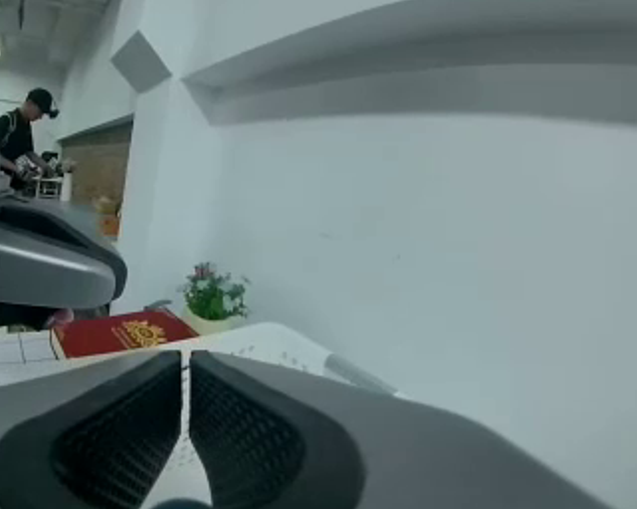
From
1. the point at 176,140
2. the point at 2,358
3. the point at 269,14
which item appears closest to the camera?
the point at 2,358

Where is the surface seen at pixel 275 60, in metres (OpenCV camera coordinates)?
(-0.091, -0.576, 0.801)

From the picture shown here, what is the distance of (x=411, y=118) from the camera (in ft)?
2.133

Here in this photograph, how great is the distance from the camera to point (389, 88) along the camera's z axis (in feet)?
2.203

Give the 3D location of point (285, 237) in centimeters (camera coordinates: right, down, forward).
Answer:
(-9.5, -5.0, 91.9)

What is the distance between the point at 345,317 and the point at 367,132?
0.451 metres

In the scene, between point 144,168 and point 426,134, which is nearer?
point 426,134

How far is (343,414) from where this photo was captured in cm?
8.5

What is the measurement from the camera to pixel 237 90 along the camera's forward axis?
0.997 m

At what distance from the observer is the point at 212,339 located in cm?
34.0

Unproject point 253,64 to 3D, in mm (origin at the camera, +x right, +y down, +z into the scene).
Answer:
(-166, -600, 837)

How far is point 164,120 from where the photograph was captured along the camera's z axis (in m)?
0.973

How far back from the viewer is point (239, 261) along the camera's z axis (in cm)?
103.7

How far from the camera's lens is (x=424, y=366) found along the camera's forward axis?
0.670 metres

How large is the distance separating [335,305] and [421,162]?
1.300 feet

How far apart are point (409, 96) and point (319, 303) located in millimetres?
547

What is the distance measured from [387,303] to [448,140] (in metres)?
0.363

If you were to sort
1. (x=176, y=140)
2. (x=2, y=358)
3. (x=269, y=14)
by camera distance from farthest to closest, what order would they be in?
(x=176, y=140) → (x=269, y=14) → (x=2, y=358)

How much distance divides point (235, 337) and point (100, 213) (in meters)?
1.906

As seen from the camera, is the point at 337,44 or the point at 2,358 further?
the point at 337,44

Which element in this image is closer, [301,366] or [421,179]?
[301,366]

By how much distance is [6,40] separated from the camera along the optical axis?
2316 mm

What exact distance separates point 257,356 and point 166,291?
3.219 feet
